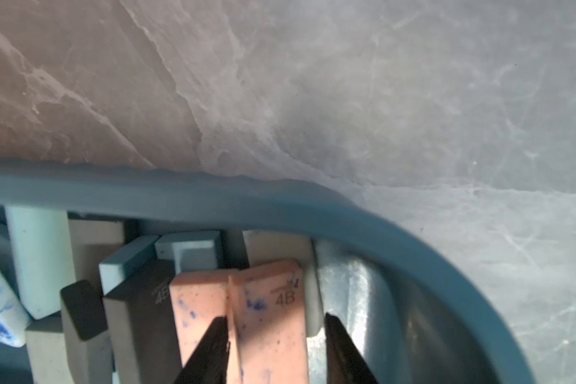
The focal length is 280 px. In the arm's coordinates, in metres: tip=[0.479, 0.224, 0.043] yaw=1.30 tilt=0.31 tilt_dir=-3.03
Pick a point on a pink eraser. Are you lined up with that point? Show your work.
Pink eraser: at (270, 318)
Going straight down, the gripper lands at: (278, 332)
Offset right in the image ~ -0.003 m
Offset up in the image ~ 0.006 m
Image right, in the arm's axes = (cos(yaw), sin(yaw)) = (cos(1.30), sin(1.30)) = (0.267, 0.964)
Image up, in the arm's axes = (-sin(yaw), cos(yaw)) = (-0.964, 0.267)
Move = offset right * image right + offset up * image up = -0.003 * (0.267, 0.964) + 0.006 * (-0.964, 0.267) = (-0.007, -0.001) m
New position = tip + move = (0.479, 0.224) + (-0.007, -0.001) = (0.472, 0.223) m
Length of the move = sqrt((-0.007)**2 + (-0.001)**2) = 0.007 m
Lined up (within 0.02 m)? 0.007 < 0.02, so yes
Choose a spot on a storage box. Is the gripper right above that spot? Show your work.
Storage box: at (188, 192)
Going straight down, the gripper lands at: (278, 332)
Offset right in the image ~ -0.011 m
Offset up in the image ~ 0.055 m
Image right, in the arm's axes = (cos(yaw), sin(yaw)) = (cos(1.30), sin(1.30)) = (0.267, 0.964)
Image up, in the arm's axes = (-sin(yaw), cos(yaw)) = (-0.964, 0.267)
Move = offset right * image right + offset up * image up = -0.011 * (0.267, 0.964) + 0.055 * (-0.964, 0.267) = (-0.056, 0.004) m
New position = tip + move = (0.479, 0.224) + (-0.056, 0.004) = (0.423, 0.228) m
Length of the move = sqrt((-0.056)**2 + 0.004**2) = 0.056 m
Lined up (within 0.02 m)? 0.056 >= 0.02, so no
